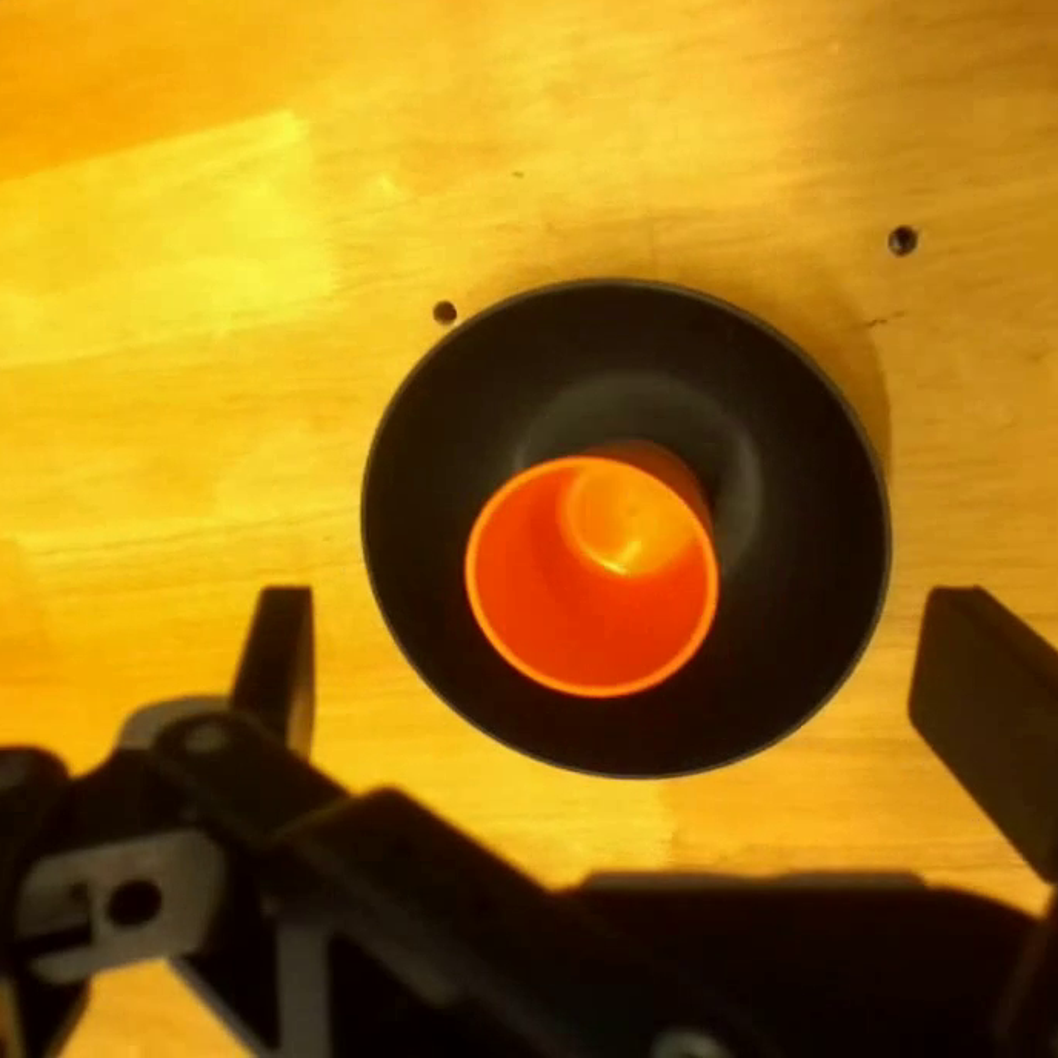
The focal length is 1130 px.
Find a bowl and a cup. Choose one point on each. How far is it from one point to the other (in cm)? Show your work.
Bowl: pixel (800, 612), depth ~ 39.4 cm
Cup: pixel (585, 597), depth ~ 39.5 cm
Offset across the image ~ 7.5 cm
Depth offset = 39.5 - 39.4 = 0.1 cm
Total distance = sqrt(offset across the image**2 + depth offset**2) = sqrt(7.5**2 + 0.1**2) = 7.5 cm
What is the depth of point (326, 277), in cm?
44.8
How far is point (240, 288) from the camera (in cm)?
46.2
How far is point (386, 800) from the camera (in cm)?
9.8
